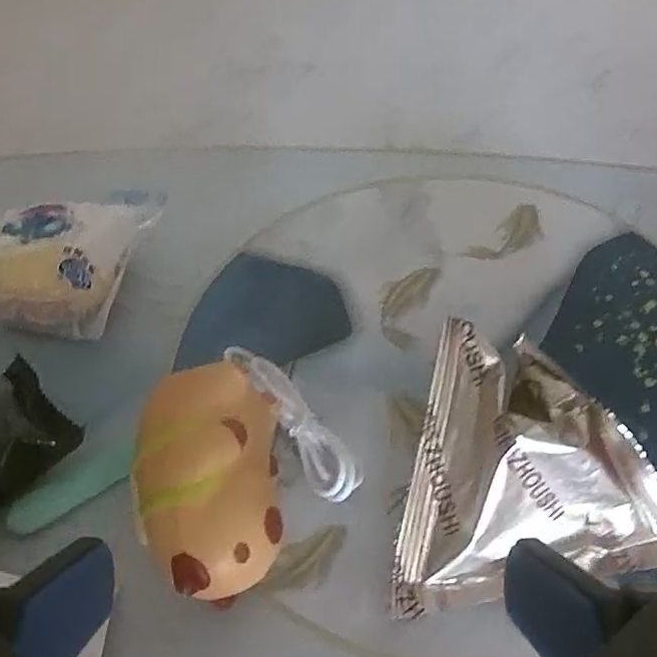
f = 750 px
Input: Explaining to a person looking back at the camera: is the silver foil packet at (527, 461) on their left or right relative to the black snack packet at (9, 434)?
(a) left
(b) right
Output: a
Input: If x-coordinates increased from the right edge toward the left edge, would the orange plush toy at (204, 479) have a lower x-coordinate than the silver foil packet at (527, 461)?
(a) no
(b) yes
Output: a
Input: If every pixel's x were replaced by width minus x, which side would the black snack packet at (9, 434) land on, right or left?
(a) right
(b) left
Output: a
